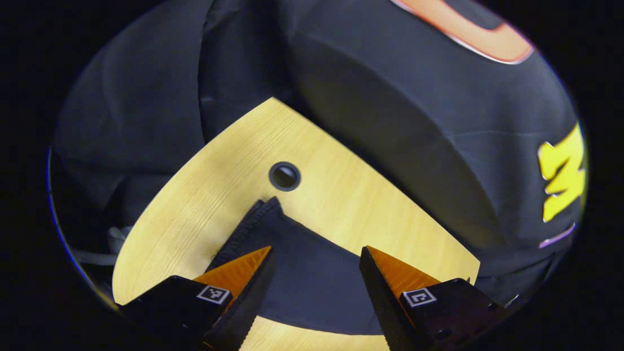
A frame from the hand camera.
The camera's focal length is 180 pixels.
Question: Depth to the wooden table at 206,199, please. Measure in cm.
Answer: Depth: 22.1 cm.

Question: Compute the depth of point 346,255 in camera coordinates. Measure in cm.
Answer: 26.1 cm.

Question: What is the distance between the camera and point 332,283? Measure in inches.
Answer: Maybe 9.2 in.

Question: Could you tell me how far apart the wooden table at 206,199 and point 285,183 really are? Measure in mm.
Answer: 123 mm

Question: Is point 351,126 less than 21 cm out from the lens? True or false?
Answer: false

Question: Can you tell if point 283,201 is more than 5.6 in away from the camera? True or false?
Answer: true

